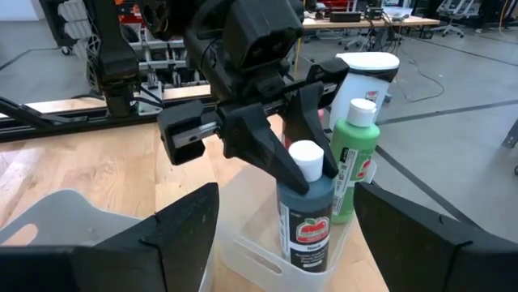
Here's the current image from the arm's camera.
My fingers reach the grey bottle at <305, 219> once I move 25 mm right, 71 mm down and 79 mm forward.
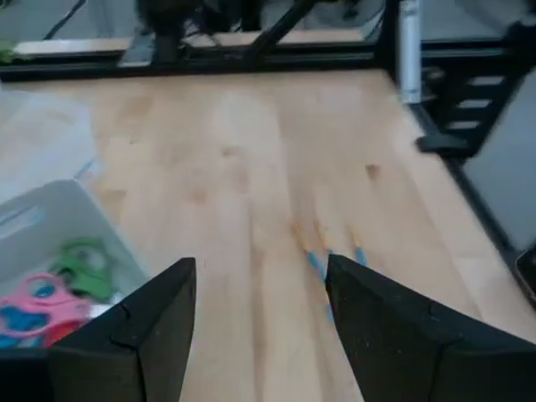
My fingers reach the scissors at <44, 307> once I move 159 mm left, 124 mm down and 151 mm forward.
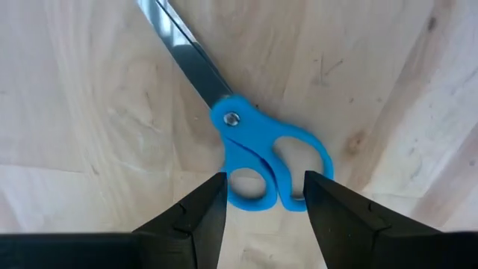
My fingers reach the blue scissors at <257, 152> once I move 3 mm left, 11 mm up and 5 mm forward.
